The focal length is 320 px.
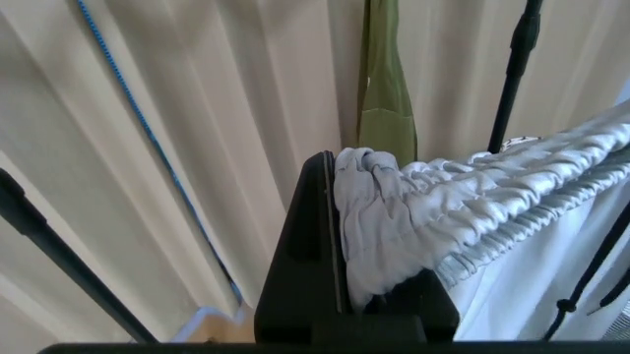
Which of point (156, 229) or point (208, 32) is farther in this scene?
point (156, 229)

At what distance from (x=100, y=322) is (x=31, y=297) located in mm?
184

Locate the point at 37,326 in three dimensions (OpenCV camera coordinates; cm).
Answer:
(-65.9, 36.5, 76.5)

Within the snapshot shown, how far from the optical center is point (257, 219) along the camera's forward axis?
0.782 metres

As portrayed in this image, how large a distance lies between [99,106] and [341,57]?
0.430 meters

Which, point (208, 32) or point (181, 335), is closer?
point (208, 32)

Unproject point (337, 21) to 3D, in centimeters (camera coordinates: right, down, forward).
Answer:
(4.7, -27.9, 57.1)

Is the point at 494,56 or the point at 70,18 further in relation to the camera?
the point at 494,56

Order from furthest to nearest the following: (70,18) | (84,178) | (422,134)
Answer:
(422,134), (84,178), (70,18)

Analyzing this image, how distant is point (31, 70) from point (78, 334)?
702 millimetres

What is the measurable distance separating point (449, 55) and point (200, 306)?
0.911 metres

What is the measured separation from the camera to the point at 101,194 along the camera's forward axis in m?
0.631

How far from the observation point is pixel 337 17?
1.861 feet

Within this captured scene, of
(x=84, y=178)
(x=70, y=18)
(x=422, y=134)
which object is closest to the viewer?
(x=70, y=18)

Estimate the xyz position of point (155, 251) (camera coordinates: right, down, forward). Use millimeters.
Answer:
(-366, 175, 747)

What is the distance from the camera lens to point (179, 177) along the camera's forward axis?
0.624 m

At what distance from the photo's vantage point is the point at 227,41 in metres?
0.521

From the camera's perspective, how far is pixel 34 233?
36.2 centimetres

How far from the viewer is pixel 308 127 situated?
2.255ft

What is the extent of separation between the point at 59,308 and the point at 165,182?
0.466 m

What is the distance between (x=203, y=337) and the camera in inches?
40.70

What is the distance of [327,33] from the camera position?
579 mm

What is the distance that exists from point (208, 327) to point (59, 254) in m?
0.721
